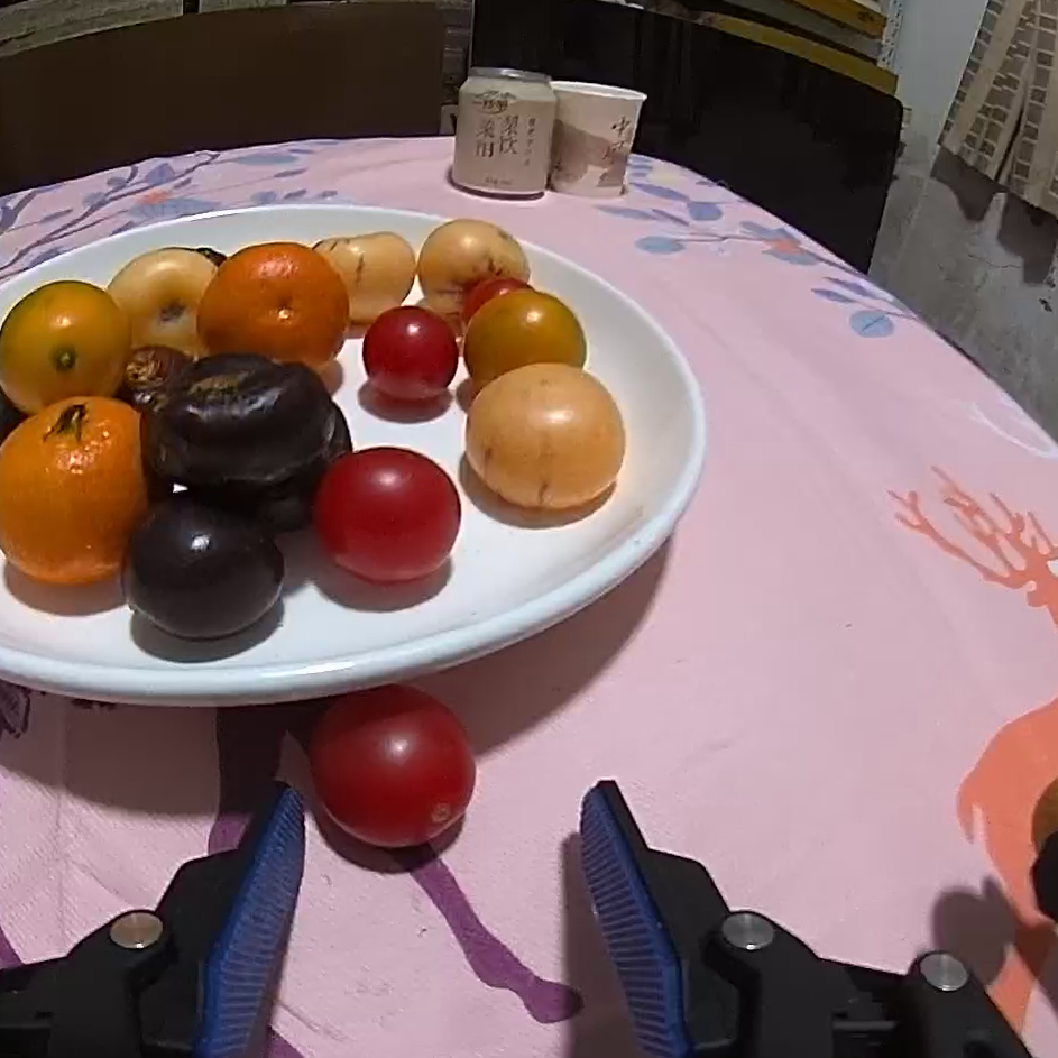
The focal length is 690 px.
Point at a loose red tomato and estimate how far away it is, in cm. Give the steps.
Pixel: (392, 766)
Endpoints: (312, 786), (472, 750)
Apparent size = sqrt((472 - 312)^2 + (786 - 750)^2) = 164 px
True size ≈ 2.9 cm
Distance = focal length * true size / apparent size = 690 * 2.9 / 164 = 12.2 cm
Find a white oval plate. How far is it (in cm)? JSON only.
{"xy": [653, 520], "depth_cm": 13.7}
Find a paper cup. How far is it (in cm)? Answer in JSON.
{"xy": [597, 140], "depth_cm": 37.5}
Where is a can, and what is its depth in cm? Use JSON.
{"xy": [504, 149], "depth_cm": 36.5}
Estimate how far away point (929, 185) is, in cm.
102.3
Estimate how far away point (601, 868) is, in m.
0.106
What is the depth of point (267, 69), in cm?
86.7
